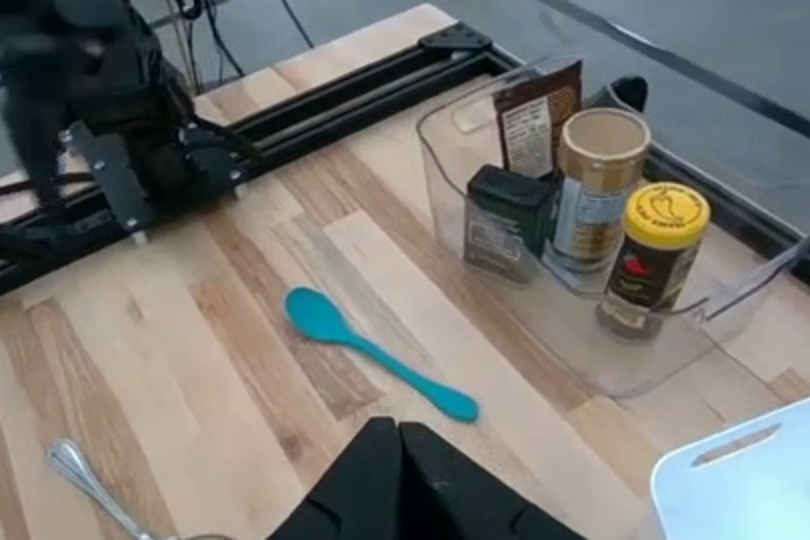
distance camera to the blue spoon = 52.2 centimeters.
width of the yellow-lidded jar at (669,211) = 4.5 centimeters.
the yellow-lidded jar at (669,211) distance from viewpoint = 40.4 centimeters.
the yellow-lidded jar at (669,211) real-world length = 11.1 centimeters.
